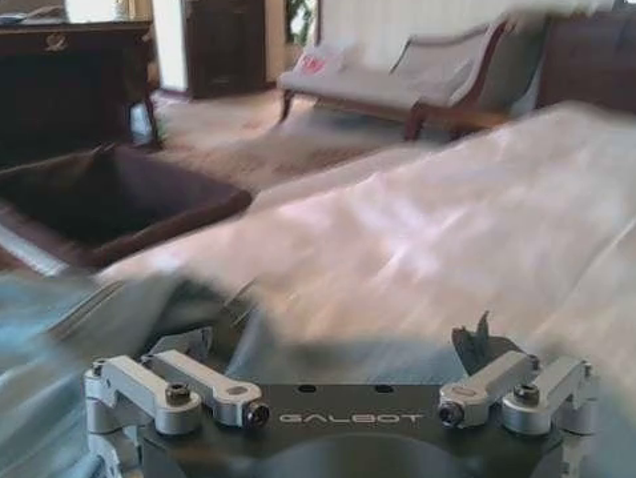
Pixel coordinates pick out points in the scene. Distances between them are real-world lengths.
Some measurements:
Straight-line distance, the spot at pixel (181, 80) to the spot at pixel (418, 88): 2.39 meters.
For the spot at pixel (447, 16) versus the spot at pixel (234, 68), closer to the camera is the spot at pixel (447, 16).
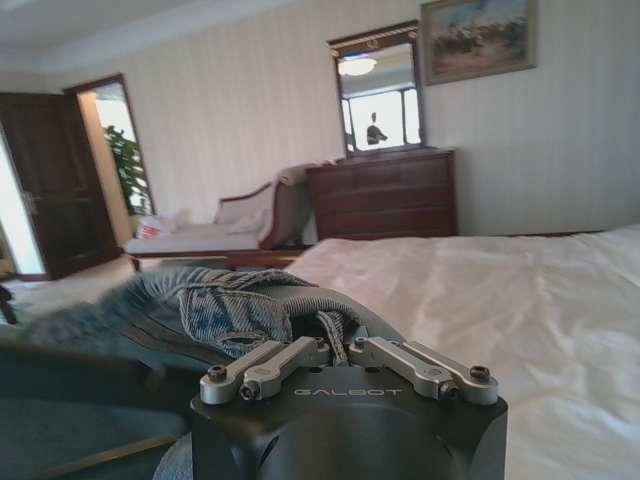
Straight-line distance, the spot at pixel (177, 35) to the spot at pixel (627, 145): 3.99 meters.
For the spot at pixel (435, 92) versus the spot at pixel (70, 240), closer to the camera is the spot at pixel (435, 92).
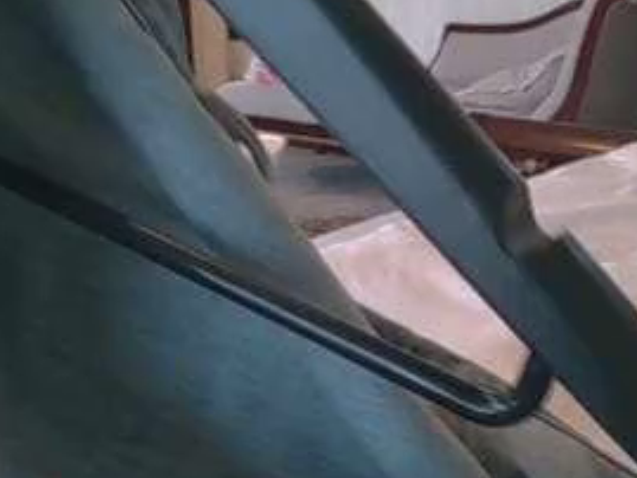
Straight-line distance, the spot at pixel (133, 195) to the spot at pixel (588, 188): 0.88 meters.
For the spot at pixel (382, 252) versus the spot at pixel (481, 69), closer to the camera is the spot at pixel (382, 252).
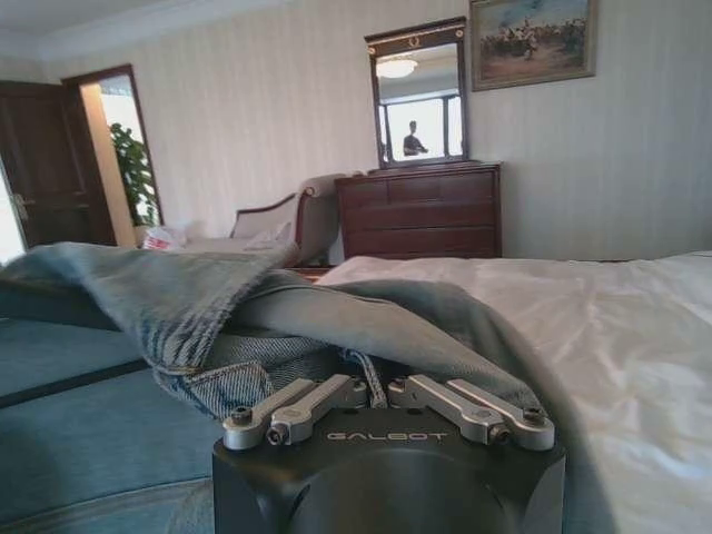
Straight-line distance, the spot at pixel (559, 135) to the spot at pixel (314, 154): 1.90 meters.
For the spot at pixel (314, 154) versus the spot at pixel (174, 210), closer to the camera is the spot at pixel (314, 154).
